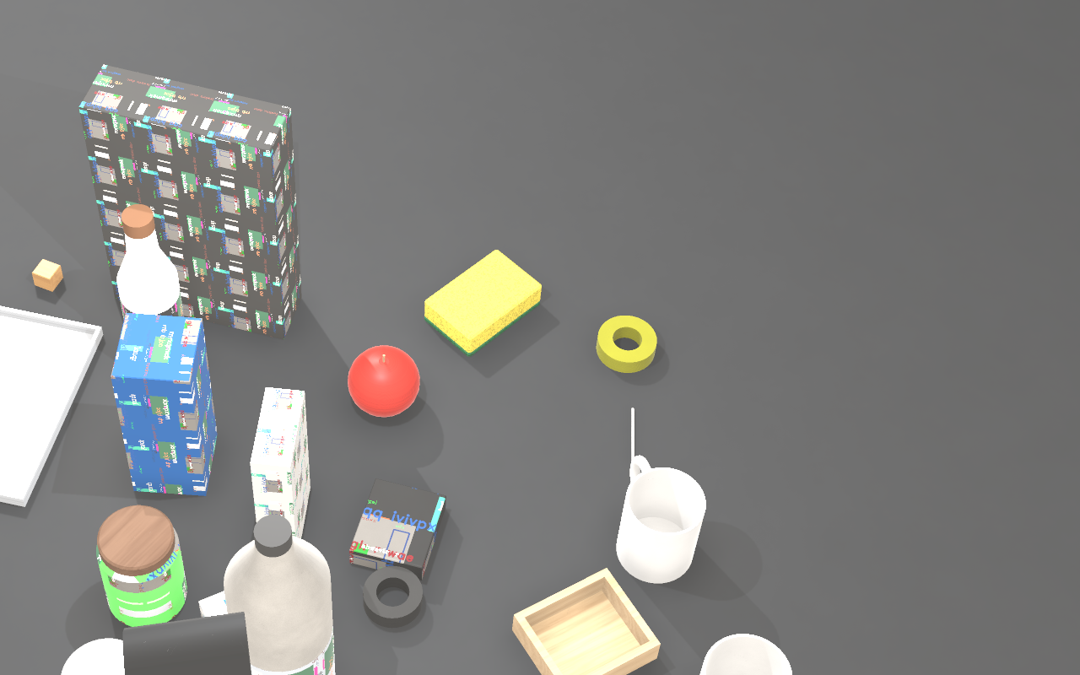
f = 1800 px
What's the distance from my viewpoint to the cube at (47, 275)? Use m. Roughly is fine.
~1.9 m

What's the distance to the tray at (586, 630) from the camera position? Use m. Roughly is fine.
~1.7 m

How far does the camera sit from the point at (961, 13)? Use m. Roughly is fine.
~2.3 m

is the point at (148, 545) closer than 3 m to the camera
yes

